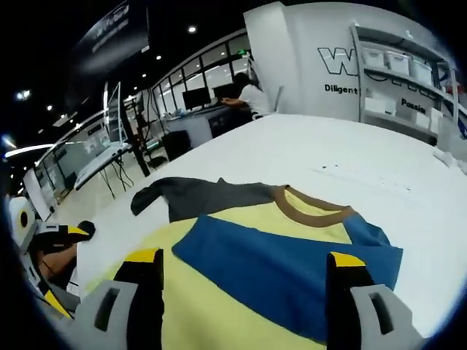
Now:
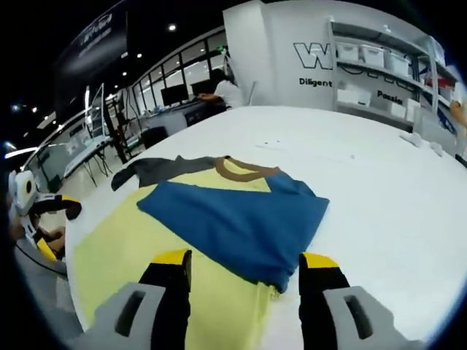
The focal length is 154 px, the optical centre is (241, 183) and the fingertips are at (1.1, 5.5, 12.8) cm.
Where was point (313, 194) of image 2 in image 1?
[388, 242]
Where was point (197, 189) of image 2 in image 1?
[258, 235]
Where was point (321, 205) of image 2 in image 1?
[397, 258]
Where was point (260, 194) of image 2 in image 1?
[342, 248]
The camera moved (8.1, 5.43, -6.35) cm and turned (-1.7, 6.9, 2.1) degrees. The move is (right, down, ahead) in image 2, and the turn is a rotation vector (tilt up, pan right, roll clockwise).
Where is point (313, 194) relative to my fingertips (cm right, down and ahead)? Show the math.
Match in image 1: (388, 242)
Lens distortion: too large to triangulate
Depth ~ 21.6 cm
Right of the camera ~ 10.8 cm
Down from the camera ~ 1.7 cm
From the fingertips = (right, down, depth) - fingertips = (10.8, 1.7, 21.6) - (1.1, 5.5, 12.8) = (9.7, -3.8, 8.8) cm
If I closed now, would that point be between the fingertips? no
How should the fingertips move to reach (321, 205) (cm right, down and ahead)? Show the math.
Match in image 1: (397, 258)
Lens distortion: too large to triangulate
Depth ~ 19.2 cm
Right of the camera ~ 11.0 cm
Down from the camera ~ 3.2 cm
From the fingertips = (right, down, depth) - fingertips = (11.0, 3.2, 19.2) - (1.1, 5.5, 12.8) = (9.9, -2.3, 6.4) cm
If I closed now, would that point be between the fingertips? no
